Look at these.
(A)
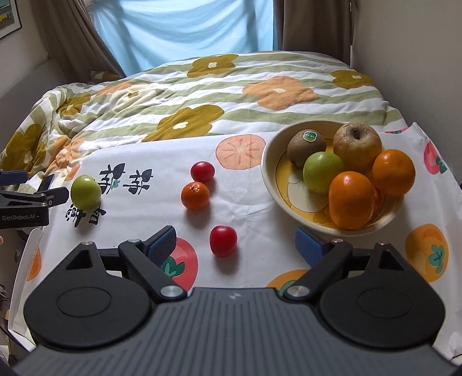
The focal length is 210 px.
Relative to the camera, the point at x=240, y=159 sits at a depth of 32.7 centimetres.
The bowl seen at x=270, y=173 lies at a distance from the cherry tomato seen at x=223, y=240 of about 10.5 centimetres.
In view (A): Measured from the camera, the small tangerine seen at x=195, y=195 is 25.9 centimetres away.
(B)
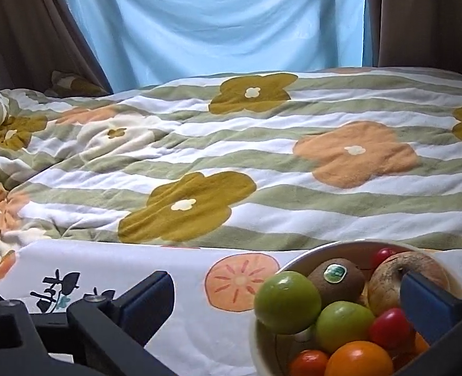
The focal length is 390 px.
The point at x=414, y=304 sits 11.5 centimetres from the camera.
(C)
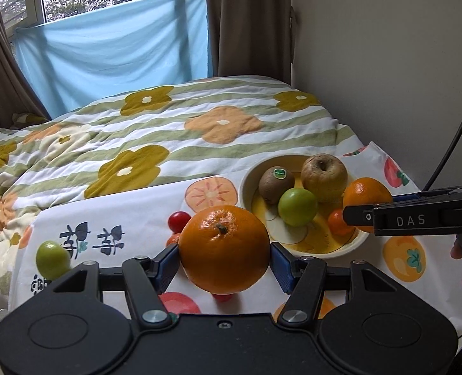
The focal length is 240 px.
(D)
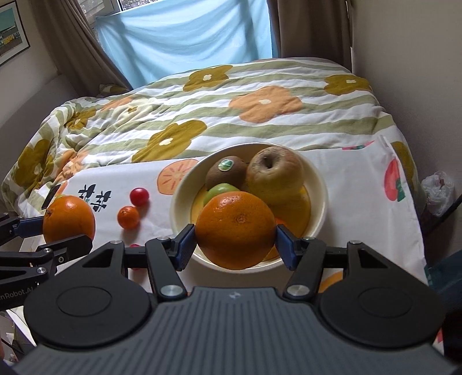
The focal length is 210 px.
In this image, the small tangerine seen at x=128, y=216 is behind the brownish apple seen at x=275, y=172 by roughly 5.4 centimetres.
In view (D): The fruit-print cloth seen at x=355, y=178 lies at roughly 28.3 centimetres from the camera.
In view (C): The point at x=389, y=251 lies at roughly 28.3 centimetres from the camera.
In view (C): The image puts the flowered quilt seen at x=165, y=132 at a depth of 84.7 centimetres.
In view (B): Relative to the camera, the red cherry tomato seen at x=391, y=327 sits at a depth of 26.2 centimetres.
